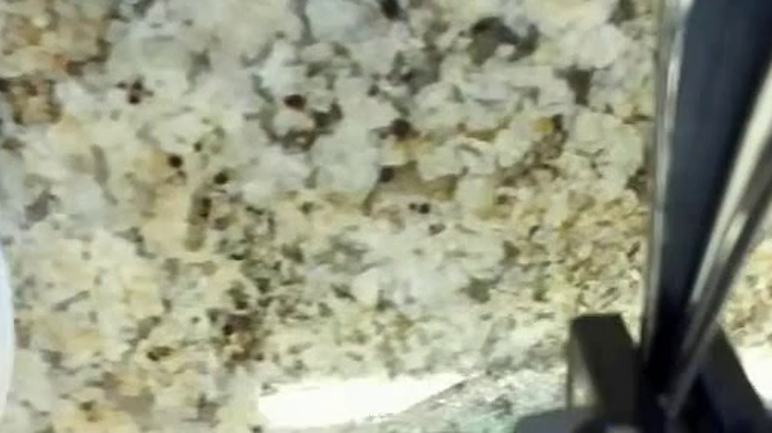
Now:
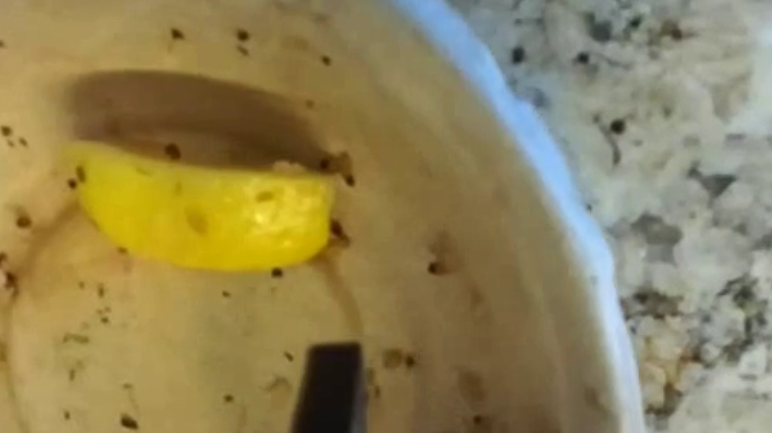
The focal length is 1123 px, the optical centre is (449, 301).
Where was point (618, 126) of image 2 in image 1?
out of view
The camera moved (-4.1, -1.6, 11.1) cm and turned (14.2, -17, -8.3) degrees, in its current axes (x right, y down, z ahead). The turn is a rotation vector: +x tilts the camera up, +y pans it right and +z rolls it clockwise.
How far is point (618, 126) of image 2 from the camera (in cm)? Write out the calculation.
Same point in image 1: out of view, so can't triangulate
Depth ≈ 22.8 cm
